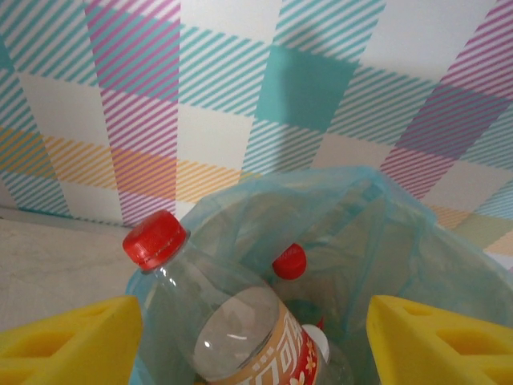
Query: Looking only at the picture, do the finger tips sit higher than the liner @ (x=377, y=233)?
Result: no
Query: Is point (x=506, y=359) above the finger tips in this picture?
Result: no
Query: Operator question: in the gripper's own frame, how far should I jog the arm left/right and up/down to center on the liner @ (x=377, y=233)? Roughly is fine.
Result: right: 11 centimeters and down: 7 centimeters
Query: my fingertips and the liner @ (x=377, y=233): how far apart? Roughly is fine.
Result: roughly 20 centimeters
